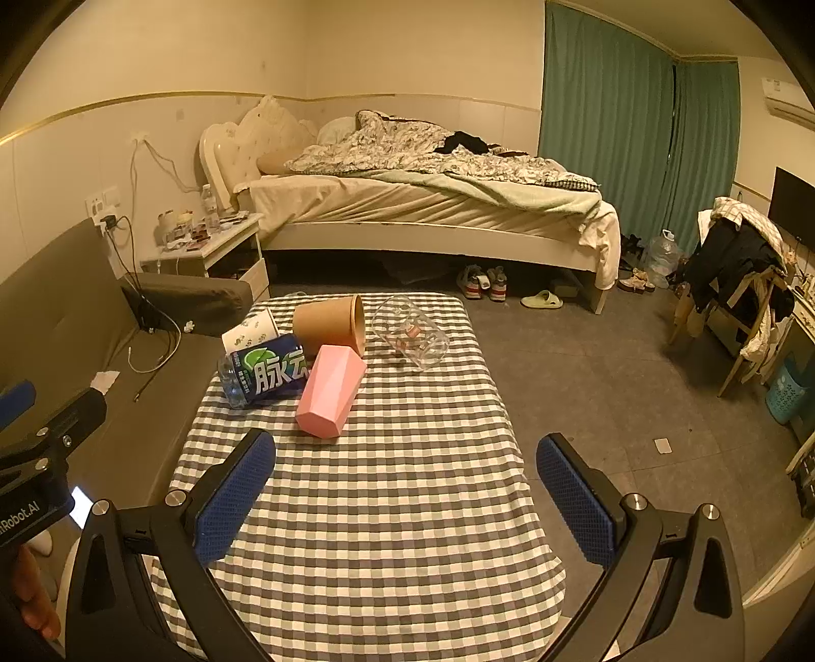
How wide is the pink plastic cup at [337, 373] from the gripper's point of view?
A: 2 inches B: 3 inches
A
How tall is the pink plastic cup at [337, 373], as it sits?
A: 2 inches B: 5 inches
A
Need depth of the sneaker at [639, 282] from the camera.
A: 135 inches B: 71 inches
B
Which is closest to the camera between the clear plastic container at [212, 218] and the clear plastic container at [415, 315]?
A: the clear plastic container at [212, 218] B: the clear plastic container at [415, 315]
B
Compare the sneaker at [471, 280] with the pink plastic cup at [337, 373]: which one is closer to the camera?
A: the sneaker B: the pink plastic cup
B
